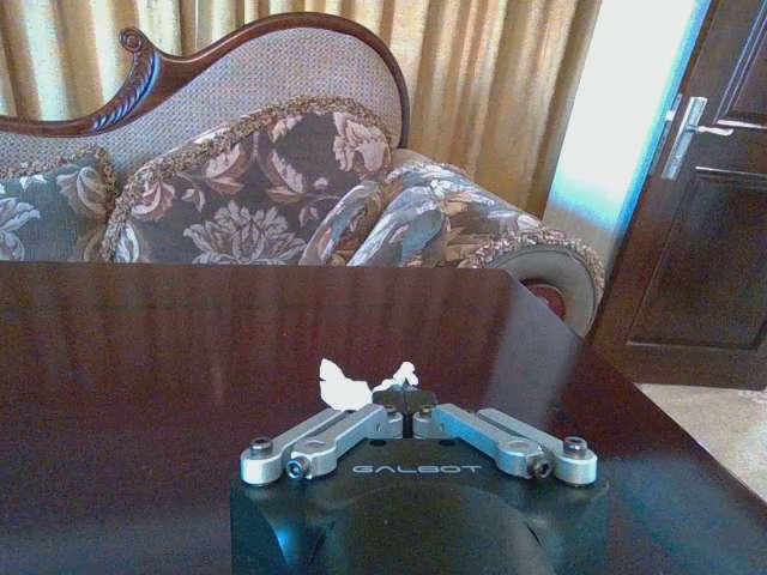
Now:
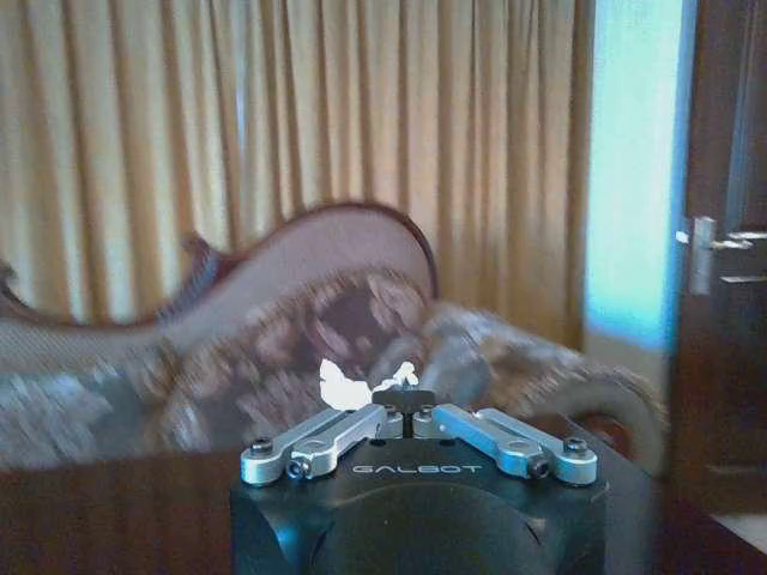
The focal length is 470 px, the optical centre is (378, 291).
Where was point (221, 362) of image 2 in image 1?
[164, 182]
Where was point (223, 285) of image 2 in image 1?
[169, 96]
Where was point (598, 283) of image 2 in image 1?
[572, 153]
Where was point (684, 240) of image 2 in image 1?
[671, 119]
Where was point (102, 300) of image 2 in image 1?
[24, 91]
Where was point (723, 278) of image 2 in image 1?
[695, 165]
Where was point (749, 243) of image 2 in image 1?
[732, 131]
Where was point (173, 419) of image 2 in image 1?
[112, 239]
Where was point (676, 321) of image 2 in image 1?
[637, 203]
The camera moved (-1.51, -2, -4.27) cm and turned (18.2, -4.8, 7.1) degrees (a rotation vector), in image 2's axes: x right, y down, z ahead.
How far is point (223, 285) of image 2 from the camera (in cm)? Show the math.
Same point in image 1: (169, 96)
Lens distortion: small
Without the rotation = (169, 96) rotated by (-18.2, 4.8, -7.1) degrees = (215, 280)
Disparity in x = 215 - 223 = -8 px, too small to triangulate
Depth by eye ≈ 149.6 cm
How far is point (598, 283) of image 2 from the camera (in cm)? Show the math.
Same point in image 1: (572, 153)
Lens distortion: small
Without the rotation = (572, 153) rotated by (-18.2, 4.8, -7.1) degrees = (600, 279)
Disparity in y = 279 - 283 = -4 px, too small to triangulate
Depth by eye ≈ 184.9 cm
